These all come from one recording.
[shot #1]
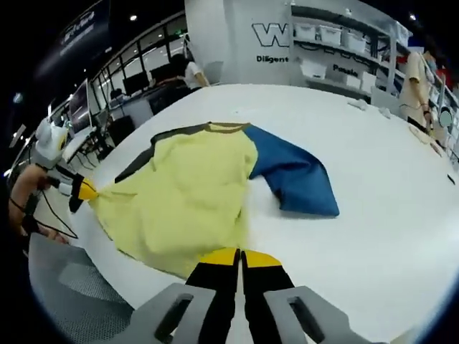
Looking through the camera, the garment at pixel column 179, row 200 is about 23.4 centimeters away.
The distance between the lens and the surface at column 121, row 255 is 18.1 centimeters.
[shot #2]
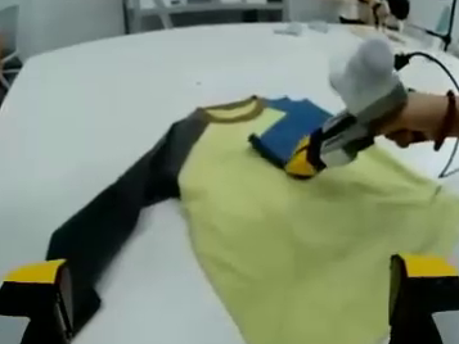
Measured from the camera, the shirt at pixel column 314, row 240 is 27.7 centimeters away.
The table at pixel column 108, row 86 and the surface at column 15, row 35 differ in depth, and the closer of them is the table at pixel column 108, row 86.
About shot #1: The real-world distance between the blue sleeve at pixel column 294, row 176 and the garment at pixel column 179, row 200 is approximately 20.3 centimeters.
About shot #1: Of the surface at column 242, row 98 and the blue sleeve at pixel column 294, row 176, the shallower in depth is the blue sleeve at pixel column 294, row 176.
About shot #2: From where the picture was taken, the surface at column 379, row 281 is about 23.4 centimeters away.
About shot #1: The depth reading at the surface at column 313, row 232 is 19.2 centimeters.
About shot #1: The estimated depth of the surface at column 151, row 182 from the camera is 27.3 centimeters.
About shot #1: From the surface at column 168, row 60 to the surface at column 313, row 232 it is 406.5 centimeters.
